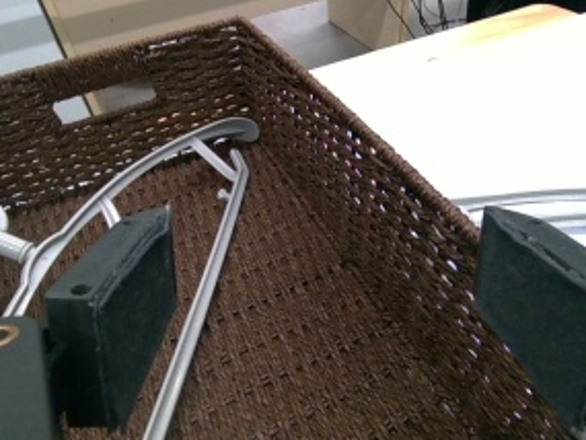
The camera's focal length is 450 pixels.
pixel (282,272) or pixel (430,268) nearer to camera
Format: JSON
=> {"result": "pixel (430,268)"}
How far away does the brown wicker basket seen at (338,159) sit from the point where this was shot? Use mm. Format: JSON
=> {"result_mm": 271}
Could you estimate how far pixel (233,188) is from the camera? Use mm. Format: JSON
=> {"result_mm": 365}
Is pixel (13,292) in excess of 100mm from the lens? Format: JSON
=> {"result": true}
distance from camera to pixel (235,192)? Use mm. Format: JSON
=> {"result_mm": 360}
